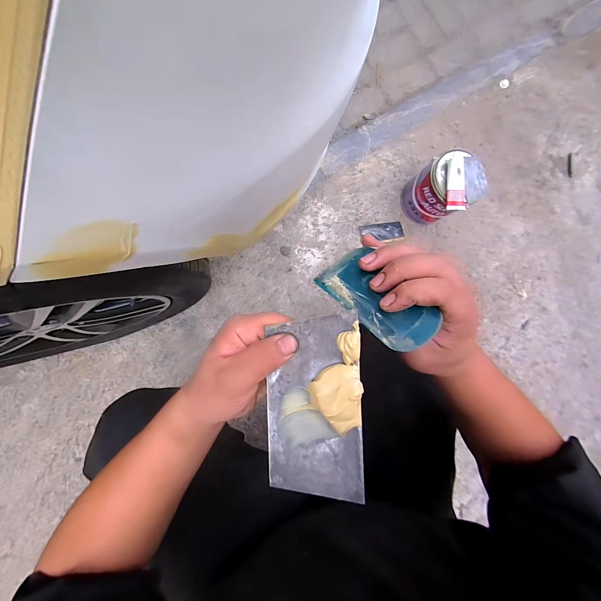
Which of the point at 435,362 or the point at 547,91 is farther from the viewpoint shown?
the point at 547,91

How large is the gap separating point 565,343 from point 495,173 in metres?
0.614

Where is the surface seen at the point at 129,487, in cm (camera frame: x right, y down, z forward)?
(-15.8, 17.2, 25.3)

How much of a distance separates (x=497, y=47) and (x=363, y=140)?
0.628m

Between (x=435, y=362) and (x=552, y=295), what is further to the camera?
(x=552, y=295)

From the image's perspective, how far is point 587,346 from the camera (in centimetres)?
95.7

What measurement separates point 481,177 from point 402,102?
1.258 ft

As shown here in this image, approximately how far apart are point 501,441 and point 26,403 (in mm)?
1032

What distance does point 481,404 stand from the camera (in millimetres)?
298

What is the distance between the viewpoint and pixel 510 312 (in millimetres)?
938

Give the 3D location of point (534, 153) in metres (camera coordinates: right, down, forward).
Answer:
(0.817, -0.515, 0.993)

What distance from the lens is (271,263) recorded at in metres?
0.828

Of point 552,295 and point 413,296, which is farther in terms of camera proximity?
point 552,295

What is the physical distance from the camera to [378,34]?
2.998 feet

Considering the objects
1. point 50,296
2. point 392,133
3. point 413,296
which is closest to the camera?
point 413,296

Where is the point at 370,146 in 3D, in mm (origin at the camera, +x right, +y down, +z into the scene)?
(221, -487, 889)

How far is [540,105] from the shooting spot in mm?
981

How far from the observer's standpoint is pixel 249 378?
20.4cm

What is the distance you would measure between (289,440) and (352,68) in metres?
0.336

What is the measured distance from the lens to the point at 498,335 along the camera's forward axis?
0.917 metres

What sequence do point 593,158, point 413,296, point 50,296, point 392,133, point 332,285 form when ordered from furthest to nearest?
point 593,158
point 392,133
point 50,296
point 332,285
point 413,296

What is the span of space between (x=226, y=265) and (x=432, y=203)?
60.9cm

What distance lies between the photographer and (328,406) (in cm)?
20.2
